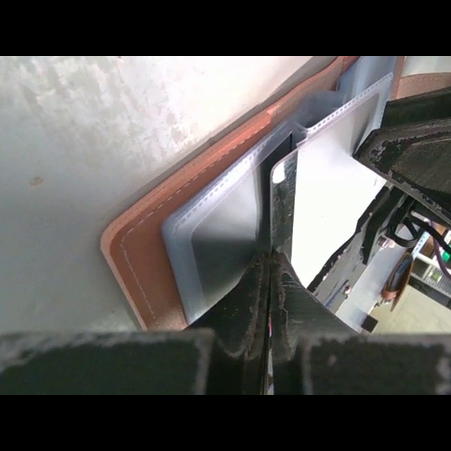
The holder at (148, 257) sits 10.0 centimetres from the camera.
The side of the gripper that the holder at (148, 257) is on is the left.
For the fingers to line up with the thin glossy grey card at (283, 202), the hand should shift 0.5 centimetres right.
